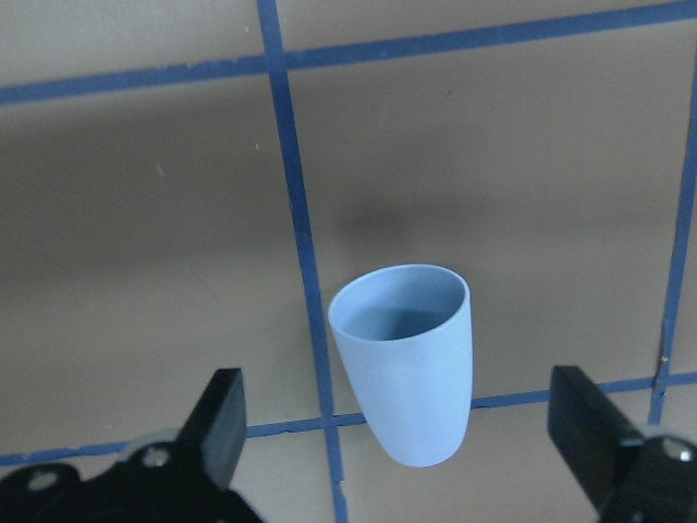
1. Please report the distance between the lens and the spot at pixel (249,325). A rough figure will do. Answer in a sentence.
The camera is 33 centimetres from the spot at pixel (249,325).
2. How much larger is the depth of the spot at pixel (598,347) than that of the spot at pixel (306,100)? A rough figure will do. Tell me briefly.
Looks like 7 centimetres.
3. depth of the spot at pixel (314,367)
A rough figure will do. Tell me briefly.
34 centimetres or so.
